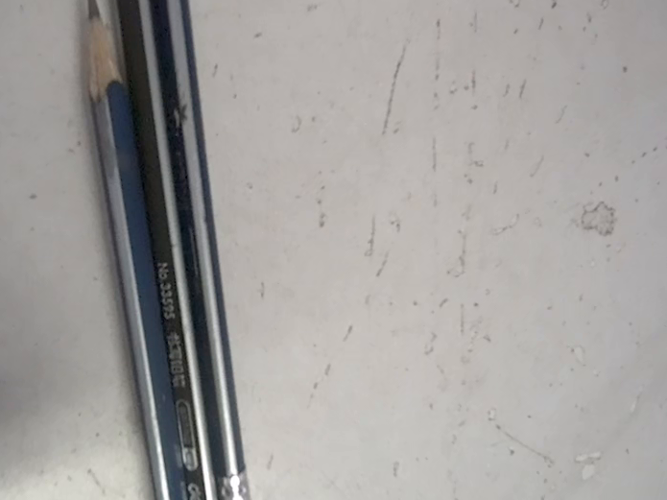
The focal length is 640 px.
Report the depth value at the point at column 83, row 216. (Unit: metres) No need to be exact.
about 0.12 metres

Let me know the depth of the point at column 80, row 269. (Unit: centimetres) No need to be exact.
about 12 centimetres

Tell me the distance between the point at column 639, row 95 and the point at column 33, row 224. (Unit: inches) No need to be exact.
about 7 inches

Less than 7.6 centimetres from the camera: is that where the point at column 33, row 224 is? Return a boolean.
false

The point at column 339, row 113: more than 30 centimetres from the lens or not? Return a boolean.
false

